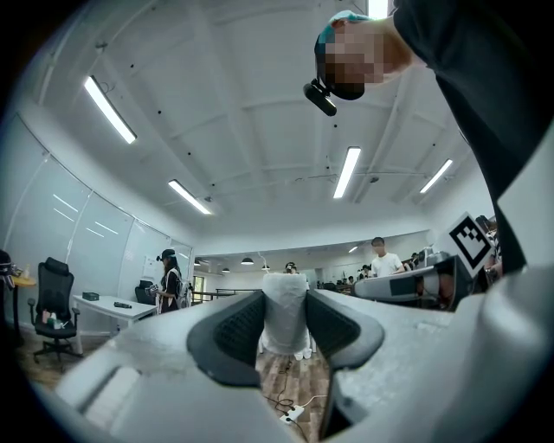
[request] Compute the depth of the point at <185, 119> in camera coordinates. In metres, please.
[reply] 1.631 m.
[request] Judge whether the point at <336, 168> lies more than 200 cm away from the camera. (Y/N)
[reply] Y.
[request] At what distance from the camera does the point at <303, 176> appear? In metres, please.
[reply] 3.169 m.
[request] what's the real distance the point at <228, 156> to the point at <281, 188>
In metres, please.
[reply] 1.604 m.
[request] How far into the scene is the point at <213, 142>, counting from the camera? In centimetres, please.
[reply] 216.0 cm.
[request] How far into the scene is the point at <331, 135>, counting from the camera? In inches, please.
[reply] 85.1 in.
